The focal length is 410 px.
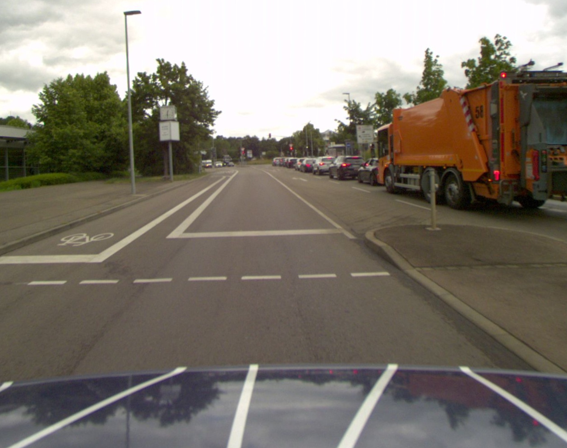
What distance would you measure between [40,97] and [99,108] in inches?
311

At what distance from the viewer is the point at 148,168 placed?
38.0 metres

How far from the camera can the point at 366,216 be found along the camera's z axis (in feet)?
38.1

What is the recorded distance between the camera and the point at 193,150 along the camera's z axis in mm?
39371

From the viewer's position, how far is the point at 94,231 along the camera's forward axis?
9.90 metres

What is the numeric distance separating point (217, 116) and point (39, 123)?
20.9 metres

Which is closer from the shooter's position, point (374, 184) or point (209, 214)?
point (209, 214)

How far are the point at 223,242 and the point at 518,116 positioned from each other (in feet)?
23.3

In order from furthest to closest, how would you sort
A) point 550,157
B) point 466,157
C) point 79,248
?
point 466,157
point 550,157
point 79,248

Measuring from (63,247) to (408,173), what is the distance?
38.9 feet

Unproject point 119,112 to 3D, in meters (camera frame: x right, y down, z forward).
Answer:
(-17.51, -11.78, 41.18)

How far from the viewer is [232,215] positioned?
12.2 m

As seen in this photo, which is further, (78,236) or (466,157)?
(466,157)

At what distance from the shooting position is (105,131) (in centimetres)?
3984

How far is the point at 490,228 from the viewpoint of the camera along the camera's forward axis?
9686 millimetres

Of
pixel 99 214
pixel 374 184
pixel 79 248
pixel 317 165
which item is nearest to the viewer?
pixel 79 248

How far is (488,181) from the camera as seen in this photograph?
10.0 meters

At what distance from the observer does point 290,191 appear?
2011 cm

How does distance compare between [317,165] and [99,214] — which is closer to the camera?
[99,214]

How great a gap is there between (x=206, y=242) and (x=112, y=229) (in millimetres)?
3207

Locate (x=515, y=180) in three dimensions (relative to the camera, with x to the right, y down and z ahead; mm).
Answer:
(5144, -1026, 9539)

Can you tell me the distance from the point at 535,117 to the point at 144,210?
1138 centimetres

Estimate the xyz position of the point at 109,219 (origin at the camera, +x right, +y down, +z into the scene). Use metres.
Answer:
(-5.20, -0.15, 11.99)
